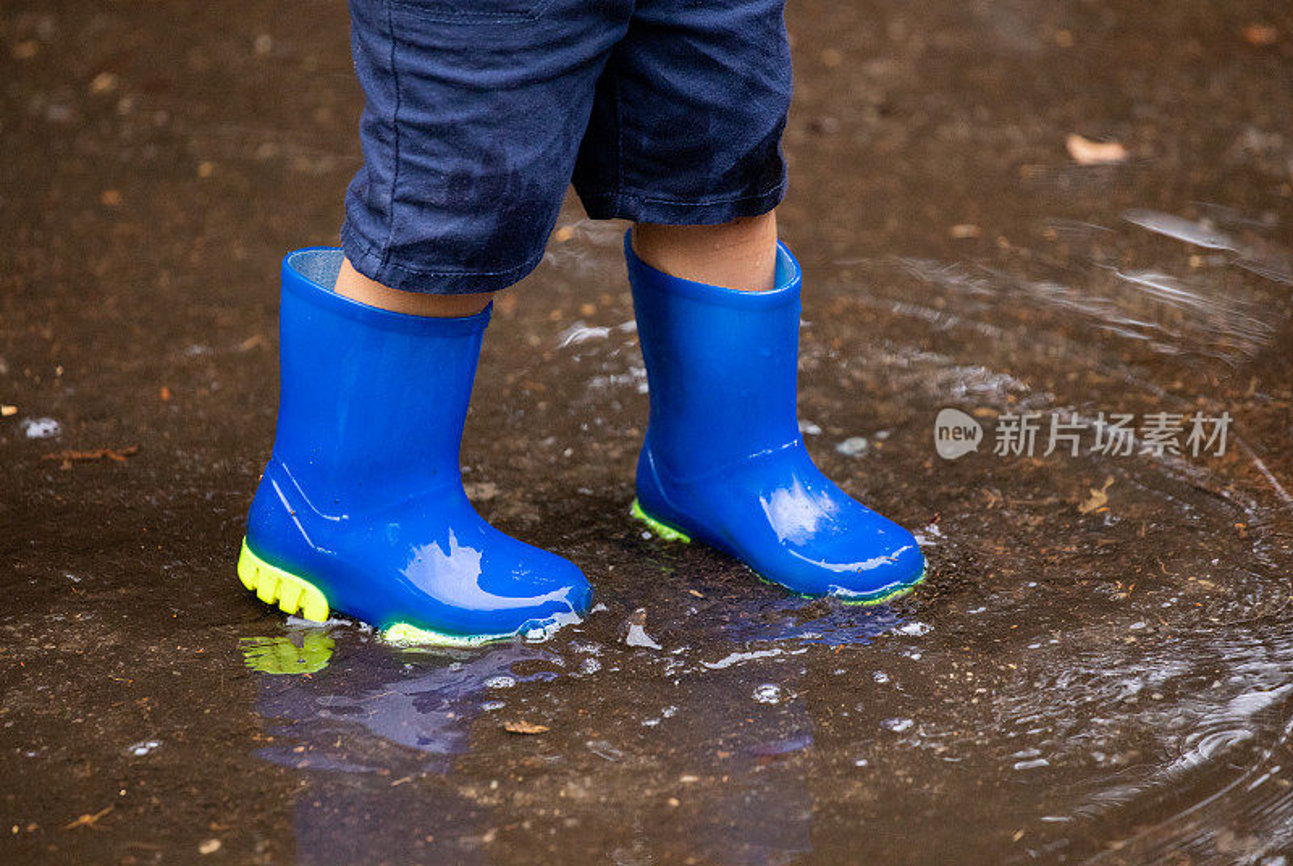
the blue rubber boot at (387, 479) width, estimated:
10.8 centimeters
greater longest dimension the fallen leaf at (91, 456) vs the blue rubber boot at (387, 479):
The blue rubber boot
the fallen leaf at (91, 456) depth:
113.4 centimeters
